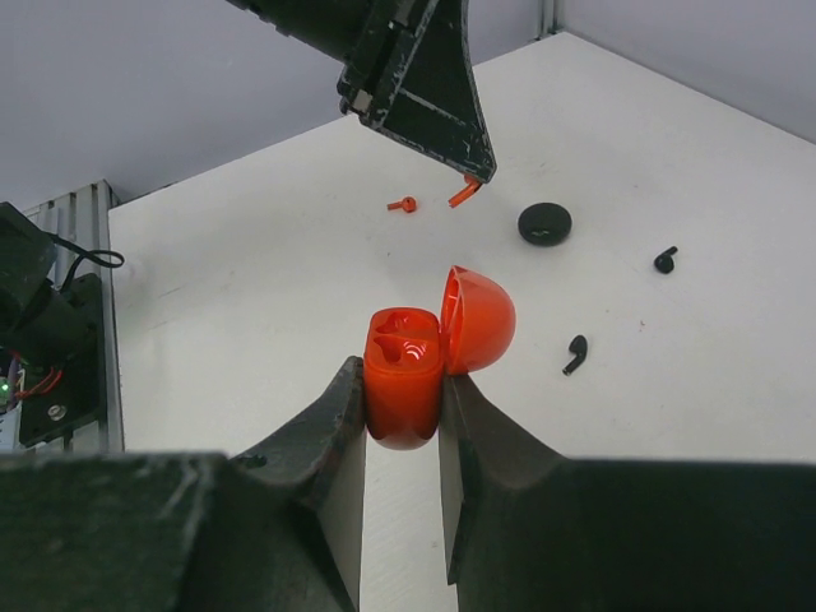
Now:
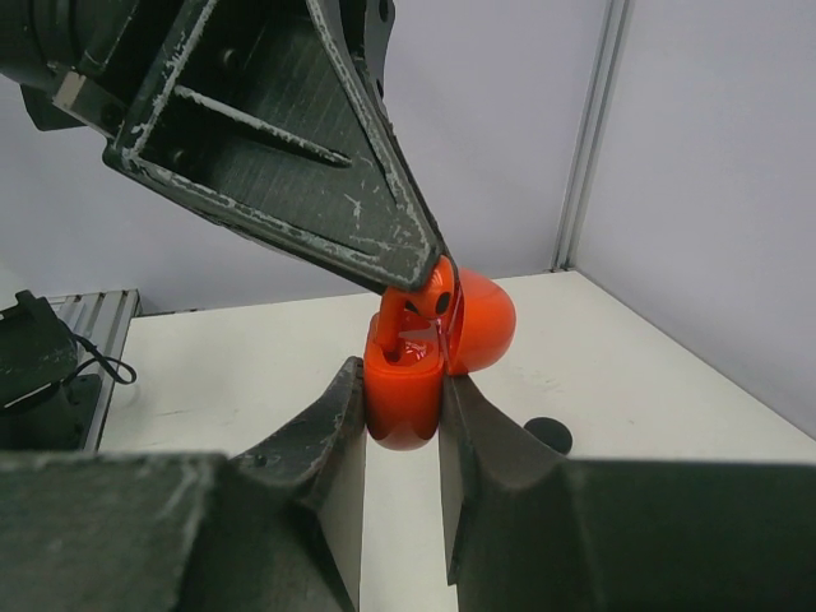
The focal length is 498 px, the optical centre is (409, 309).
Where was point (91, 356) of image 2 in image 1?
[77, 255]
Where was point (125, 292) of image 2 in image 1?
[94, 186]
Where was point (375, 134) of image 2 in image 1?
moved
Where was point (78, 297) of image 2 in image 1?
[51, 203]
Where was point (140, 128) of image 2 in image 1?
moved
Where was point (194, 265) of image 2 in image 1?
[150, 138]
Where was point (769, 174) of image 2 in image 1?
out of view
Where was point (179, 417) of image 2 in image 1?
[180, 292]
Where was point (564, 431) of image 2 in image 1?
[563, 214]
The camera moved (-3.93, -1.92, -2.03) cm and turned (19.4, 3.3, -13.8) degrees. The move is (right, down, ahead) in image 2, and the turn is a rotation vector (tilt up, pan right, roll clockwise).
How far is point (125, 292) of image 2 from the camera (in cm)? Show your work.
Match in image 1: (94, 186)
Lens distortion: small
Corrected for the turn = (94, 186) rotated by (-19.4, -3.3, 13.8) degrees = (88, 281)
Parallax in x = 88 - 125 = -37 px
Pixels from centre = 88 - 409 = -321 px
Depth = (focal length · move right - pixels from centre · move ahead) / parallax = (498 · (-3.93) - (-321) · (-2.03)) / (-37) = (-1957.14 - 651.63) / (-37) = -2608.77 / (-37) = 70.5 cm
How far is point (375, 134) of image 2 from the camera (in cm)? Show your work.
Match in image 1: it moved, so can't triangulate
Depth ≈ 12.0 cm
